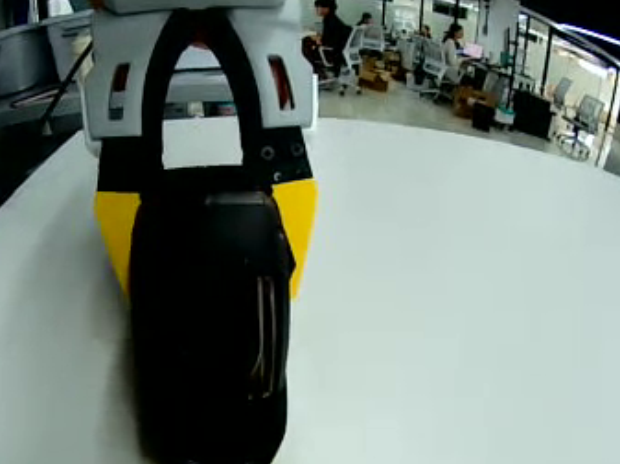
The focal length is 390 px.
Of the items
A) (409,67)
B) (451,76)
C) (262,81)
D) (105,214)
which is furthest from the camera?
(409,67)

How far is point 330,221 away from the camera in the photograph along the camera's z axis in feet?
0.907

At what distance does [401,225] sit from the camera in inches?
11.18

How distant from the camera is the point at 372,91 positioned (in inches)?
182.02

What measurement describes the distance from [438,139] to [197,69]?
31.74 inches

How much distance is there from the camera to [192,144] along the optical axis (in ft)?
1.298

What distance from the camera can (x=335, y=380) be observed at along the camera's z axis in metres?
0.160

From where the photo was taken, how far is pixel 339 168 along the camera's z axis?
1.192 ft

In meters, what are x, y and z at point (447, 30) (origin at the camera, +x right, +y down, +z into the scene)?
(2.122, -2.948, 4.892)

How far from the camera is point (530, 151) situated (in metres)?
0.577

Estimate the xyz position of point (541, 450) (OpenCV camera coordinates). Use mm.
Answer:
(114, 91, 136)

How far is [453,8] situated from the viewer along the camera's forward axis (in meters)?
4.902

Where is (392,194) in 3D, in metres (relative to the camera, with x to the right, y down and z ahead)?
(0.072, -0.033, 0.329)

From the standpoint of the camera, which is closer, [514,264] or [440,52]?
[514,264]

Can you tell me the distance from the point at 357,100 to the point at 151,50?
13.692 ft

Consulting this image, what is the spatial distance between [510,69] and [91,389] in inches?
213.00

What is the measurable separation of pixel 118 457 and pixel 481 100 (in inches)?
188.85

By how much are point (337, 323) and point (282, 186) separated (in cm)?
7.7

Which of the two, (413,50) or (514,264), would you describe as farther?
(413,50)

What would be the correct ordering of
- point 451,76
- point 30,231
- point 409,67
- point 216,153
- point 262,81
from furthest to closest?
point 409,67 → point 451,76 → point 216,153 → point 30,231 → point 262,81

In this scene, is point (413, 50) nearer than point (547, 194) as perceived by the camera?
No

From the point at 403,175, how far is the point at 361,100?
400.6 centimetres

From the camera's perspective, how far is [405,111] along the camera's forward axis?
3.938 m
